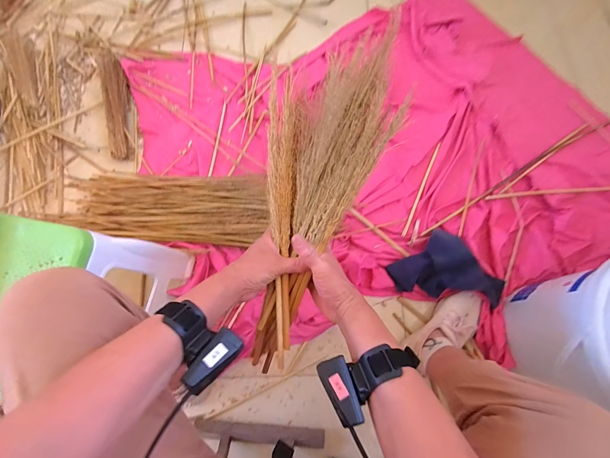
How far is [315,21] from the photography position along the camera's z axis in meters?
0.987

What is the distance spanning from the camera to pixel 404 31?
950 mm

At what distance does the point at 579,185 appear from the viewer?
2.560 ft

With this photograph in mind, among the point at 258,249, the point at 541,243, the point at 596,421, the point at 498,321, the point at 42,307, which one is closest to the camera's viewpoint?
the point at 596,421

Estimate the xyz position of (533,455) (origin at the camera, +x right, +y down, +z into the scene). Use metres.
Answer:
(0.207, 0.206, 0.286)

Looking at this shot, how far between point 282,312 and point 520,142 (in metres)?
0.802

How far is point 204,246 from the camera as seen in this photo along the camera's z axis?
761mm

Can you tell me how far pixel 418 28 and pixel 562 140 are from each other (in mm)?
514

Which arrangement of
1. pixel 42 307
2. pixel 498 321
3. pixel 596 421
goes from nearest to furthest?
pixel 596 421 → pixel 42 307 → pixel 498 321

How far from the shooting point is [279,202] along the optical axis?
0.433m

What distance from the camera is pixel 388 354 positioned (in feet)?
1.107

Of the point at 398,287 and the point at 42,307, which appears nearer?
the point at 42,307

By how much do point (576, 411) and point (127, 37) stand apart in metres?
1.308

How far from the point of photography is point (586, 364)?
1.494ft

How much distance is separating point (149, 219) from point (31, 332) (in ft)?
1.564

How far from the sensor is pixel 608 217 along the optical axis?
785mm

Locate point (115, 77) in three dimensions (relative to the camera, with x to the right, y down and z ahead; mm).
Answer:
(-534, -428, 886)

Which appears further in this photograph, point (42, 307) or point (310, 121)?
point (310, 121)

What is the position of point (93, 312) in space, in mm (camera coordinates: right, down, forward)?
(-234, 93, 348)

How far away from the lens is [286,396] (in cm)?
68.2

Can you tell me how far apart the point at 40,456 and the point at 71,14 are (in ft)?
4.274

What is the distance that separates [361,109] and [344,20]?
2.501 feet

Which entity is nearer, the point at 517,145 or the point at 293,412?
the point at 293,412
